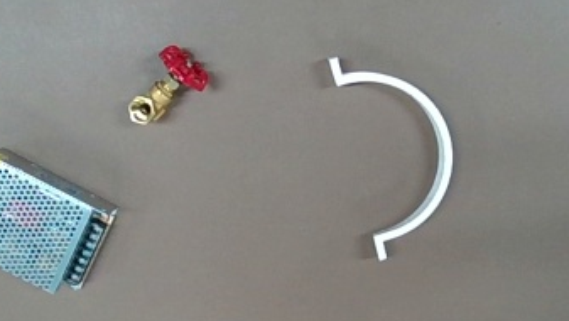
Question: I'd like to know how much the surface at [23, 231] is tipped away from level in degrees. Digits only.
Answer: 3

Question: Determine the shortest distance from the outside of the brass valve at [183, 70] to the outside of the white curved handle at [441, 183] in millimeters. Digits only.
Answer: 112

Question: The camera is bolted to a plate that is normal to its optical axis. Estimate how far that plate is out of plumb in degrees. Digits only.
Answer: 82

